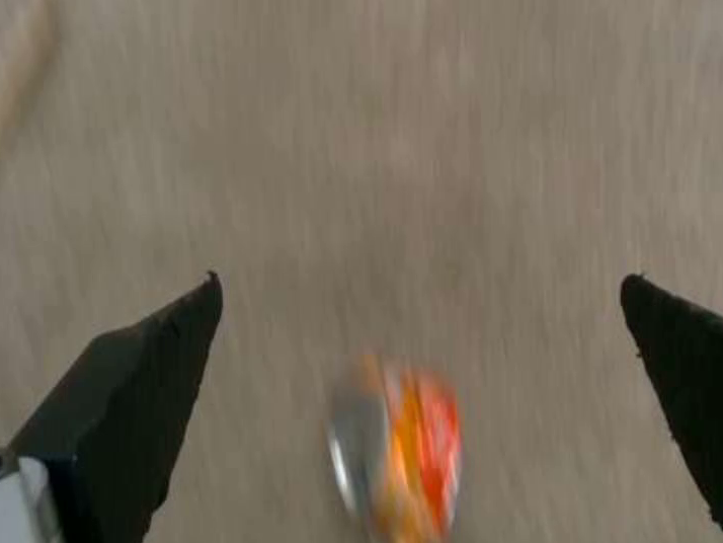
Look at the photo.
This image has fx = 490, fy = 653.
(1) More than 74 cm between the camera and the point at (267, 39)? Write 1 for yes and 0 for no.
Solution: 0
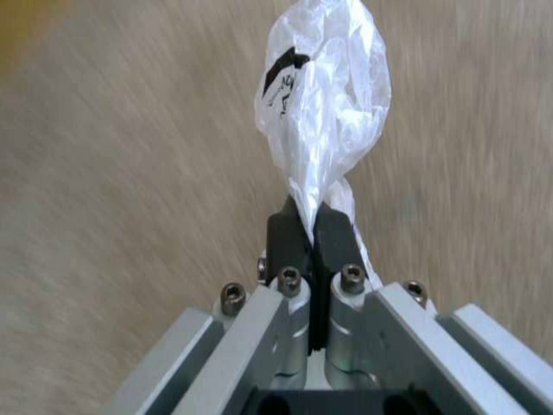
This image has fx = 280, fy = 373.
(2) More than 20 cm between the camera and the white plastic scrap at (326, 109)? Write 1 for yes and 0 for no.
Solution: 0
